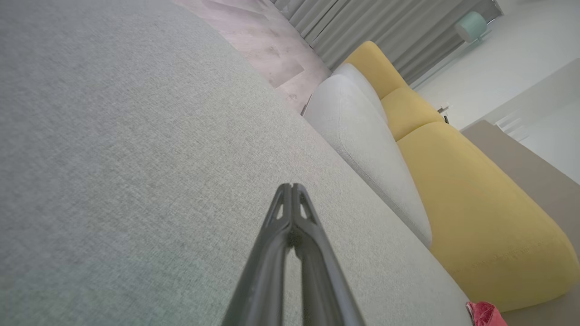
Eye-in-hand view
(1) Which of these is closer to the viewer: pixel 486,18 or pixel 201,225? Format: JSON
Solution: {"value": "pixel 201,225"}
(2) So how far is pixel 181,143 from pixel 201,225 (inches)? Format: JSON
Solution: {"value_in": 2.7}
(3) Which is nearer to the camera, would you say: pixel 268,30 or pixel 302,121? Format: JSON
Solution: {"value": "pixel 302,121"}
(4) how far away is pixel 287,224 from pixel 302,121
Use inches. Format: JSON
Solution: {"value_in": 13.2}
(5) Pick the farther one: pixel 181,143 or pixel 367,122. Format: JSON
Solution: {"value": "pixel 367,122"}
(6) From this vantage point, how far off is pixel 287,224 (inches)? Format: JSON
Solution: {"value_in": 3.0}
